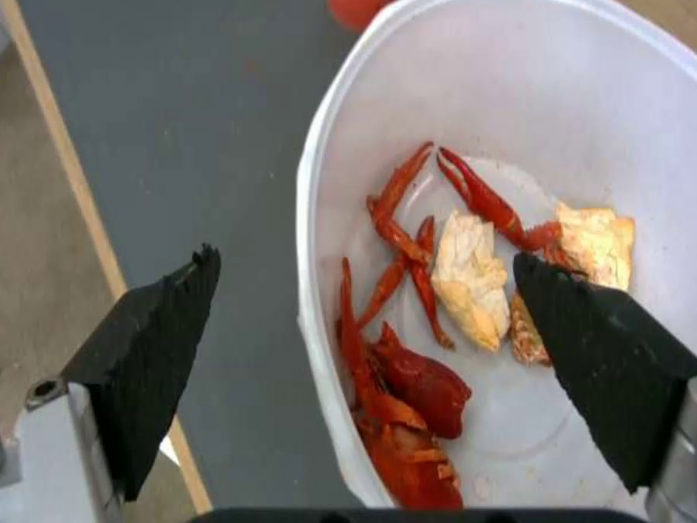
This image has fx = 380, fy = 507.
Query: From where this photo was taken, how far away is the point at (226, 330)? Tell me briefly.
Result: Roughly 8.5 in from the viewpoint.
Query: How far is it from the point at (161, 343) over to the point at (1, 240)? Tell me briefly.
Result: Around 47.5 in.
Query: Give me the depth of the point at (208, 436). Tell me briefly.
Result: Roughly 7.7 in.
Query: Can you tell me whether the point at (619, 246) or the point at (1, 240) is closer to the camera? Tell me briefly.
Result: Should be the point at (619, 246).
Query: Give an estimate of the distance between the point at (619, 246) and the point at (208, 436). Tell me briefly.
Result: I'd say 10.1 in.
Query: the point at (417, 101) further than 15 in from cam
Result: No.
Query: quick q: the point at (143, 222) farther from cam than the point at (161, 343)?
Result: Yes.
